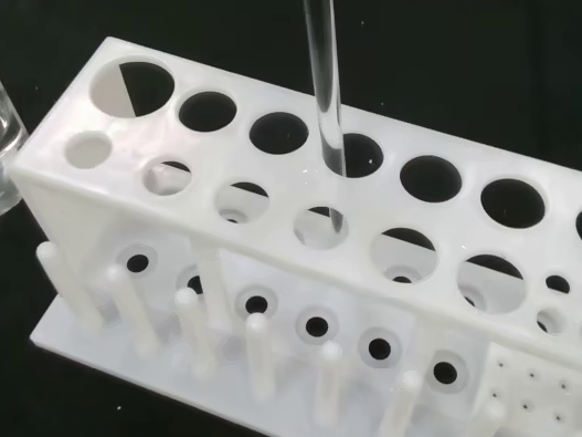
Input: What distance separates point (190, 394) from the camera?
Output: roughly 27.6 cm
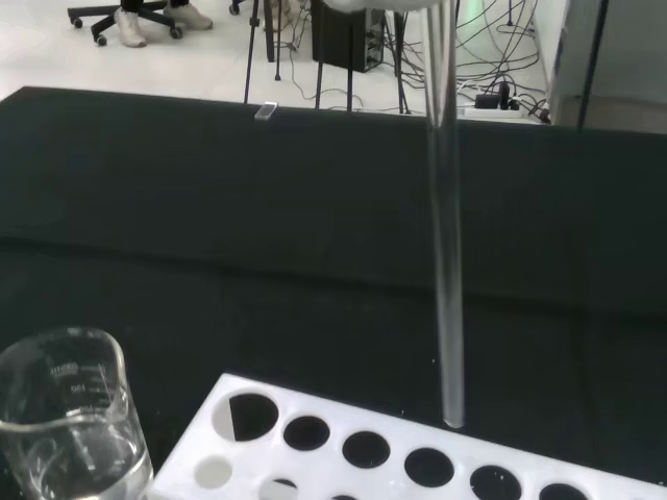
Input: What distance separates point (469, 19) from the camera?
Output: roughly 331.4 cm
